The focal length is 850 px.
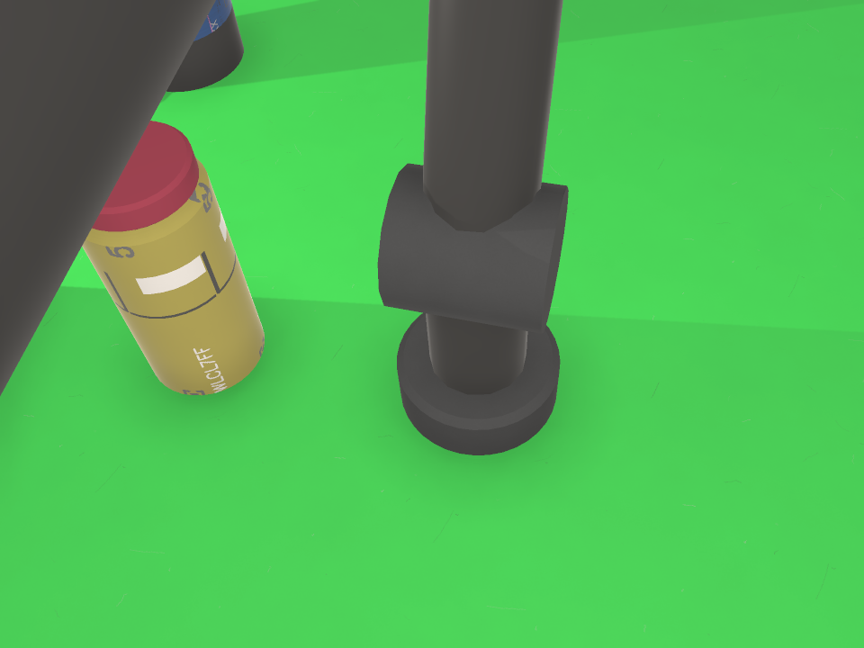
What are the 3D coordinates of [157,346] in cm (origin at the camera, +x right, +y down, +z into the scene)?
(-14.3, 1.1, 44.2)

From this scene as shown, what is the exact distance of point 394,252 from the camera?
358mm

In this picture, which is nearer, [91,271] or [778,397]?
[778,397]

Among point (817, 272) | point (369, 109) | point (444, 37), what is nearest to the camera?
point (444, 37)

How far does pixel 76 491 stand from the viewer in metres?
0.453

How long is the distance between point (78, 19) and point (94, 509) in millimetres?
401

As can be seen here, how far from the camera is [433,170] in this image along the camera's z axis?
347mm

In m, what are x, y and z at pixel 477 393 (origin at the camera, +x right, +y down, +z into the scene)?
(0.023, 0.036, 0.434)

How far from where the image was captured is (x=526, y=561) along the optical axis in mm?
417

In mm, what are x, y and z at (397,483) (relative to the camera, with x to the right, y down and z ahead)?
(-18, 84, 446)

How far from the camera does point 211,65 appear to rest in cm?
64.4

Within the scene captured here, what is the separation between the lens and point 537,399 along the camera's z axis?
1.419ft

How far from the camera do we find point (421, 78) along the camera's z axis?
0.646 metres

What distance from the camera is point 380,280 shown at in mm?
366

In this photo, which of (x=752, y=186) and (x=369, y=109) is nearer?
(x=752, y=186)

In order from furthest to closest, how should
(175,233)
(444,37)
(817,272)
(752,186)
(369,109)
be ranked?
(369,109)
(752,186)
(817,272)
(175,233)
(444,37)

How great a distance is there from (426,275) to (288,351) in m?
0.168

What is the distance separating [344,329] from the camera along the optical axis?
50.8cm

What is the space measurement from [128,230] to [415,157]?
261mm

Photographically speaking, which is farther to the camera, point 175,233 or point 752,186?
point 752,186

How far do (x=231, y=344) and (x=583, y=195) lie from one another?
0.829 ft

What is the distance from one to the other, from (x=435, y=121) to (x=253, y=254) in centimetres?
24.5

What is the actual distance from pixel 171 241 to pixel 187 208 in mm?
17
